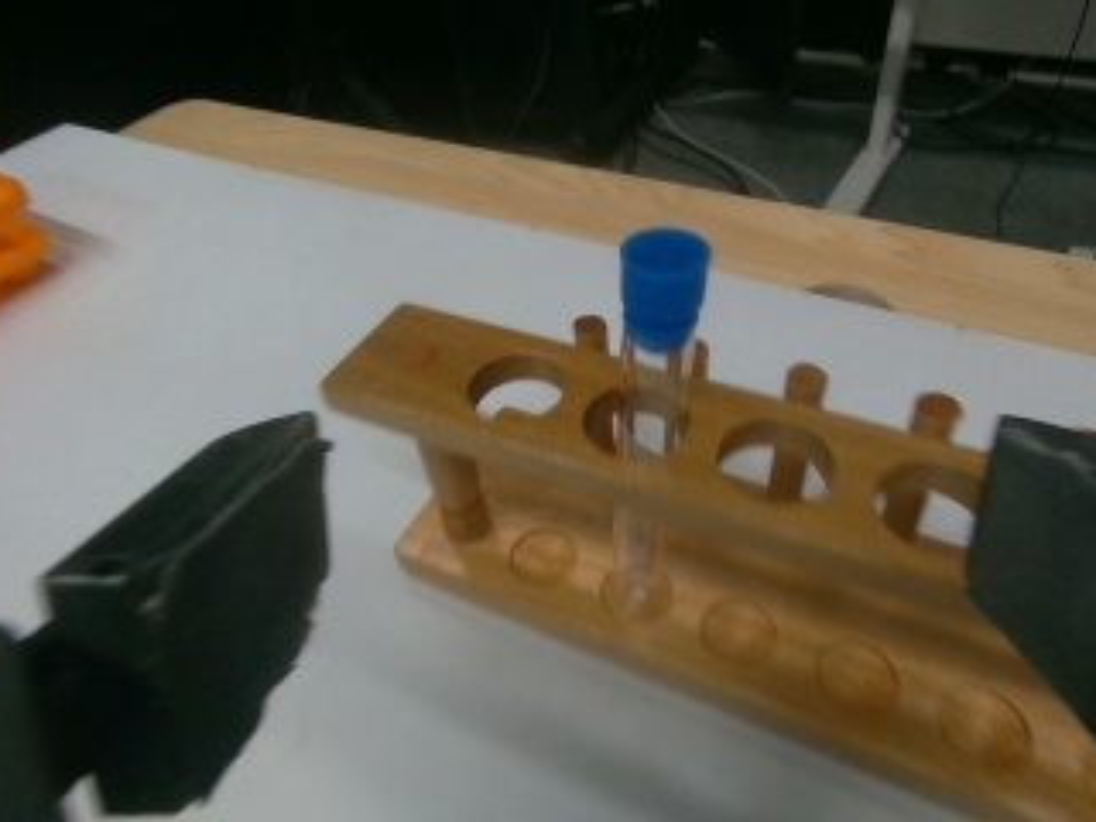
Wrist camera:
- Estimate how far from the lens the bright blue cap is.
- 132 mm
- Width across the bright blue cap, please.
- 14 mm
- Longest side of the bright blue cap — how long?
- 22 mm
